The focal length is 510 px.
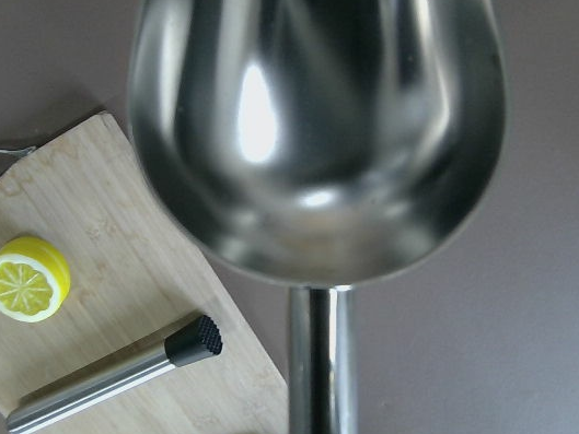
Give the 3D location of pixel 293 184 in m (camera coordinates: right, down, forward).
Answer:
(0.001, -0.008, 0.117)

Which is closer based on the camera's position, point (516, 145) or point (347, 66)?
point (347, 66)

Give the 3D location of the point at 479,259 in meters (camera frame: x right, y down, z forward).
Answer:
(0.143, 0.032, 0.385)

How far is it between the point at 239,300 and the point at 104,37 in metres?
0.218

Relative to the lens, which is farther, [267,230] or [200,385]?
[200,385]

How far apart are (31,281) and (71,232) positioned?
45 mm

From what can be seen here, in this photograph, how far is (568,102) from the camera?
343mm

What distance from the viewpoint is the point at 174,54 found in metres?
0.120

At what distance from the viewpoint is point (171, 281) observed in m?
0.385

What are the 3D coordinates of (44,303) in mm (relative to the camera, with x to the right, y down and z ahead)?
(-182, 64, 372)

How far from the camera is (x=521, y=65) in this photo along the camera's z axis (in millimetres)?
337

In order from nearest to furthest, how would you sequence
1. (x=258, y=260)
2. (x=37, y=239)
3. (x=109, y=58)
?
(x=258, y=260), (x=109, y=58), (x=37, y=239)

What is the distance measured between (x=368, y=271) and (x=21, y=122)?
0.337m

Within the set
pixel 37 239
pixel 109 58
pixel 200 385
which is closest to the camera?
pixel 109 58

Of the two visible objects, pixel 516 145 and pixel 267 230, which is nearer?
pixel 267 230

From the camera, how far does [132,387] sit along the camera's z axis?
1.378 feet

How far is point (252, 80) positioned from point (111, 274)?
30.6 cm

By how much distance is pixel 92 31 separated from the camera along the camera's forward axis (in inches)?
13.38

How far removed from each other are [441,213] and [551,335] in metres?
0.345

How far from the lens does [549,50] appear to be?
33.3 centimetres

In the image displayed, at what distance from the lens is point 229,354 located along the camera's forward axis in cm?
40.5

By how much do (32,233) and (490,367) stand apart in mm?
376

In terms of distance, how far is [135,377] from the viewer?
1.270 ft
